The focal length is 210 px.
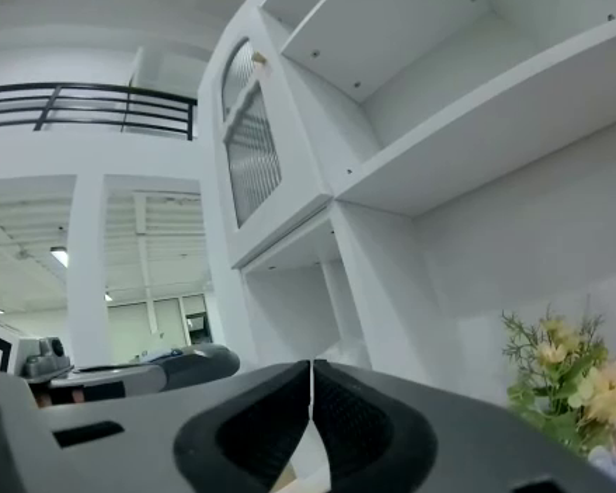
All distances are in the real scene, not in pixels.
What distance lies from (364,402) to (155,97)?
3021 mm

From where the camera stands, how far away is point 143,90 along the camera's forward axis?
5.657 ft

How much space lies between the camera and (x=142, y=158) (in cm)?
138.9

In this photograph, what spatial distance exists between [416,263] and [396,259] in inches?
2.86

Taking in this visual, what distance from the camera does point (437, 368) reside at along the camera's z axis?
0.27 meters

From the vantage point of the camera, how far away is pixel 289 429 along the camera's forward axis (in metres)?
0.07

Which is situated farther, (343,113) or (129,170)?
(129,170)

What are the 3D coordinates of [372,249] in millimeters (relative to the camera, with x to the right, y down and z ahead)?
(78, 3, 249)

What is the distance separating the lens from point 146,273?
10.999 ft

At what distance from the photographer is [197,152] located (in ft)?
5.67

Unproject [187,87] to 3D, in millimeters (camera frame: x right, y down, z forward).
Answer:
(-1508, -1985, 2118)

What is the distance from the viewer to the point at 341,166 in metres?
0.27

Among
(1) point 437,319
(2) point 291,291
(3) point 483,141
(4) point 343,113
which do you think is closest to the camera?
(3) point 483,141

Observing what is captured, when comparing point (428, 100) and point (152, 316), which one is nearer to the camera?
point (428, 100)

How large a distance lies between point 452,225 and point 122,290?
17.003ft

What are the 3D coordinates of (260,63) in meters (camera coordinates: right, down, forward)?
(-0.093, -0.351, 0.335)

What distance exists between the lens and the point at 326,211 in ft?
0.81

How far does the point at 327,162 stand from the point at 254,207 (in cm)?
15.9

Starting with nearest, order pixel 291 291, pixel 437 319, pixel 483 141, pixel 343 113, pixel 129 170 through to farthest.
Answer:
pixel 483 141 < pixel 437 319 < pixel 343 113 < pixel 291 291 < pixel 129 170

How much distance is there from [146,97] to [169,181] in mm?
1305

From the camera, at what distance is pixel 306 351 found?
440 mm

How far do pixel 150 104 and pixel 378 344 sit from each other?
286.7 centimetres

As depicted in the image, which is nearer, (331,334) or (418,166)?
(418,166)
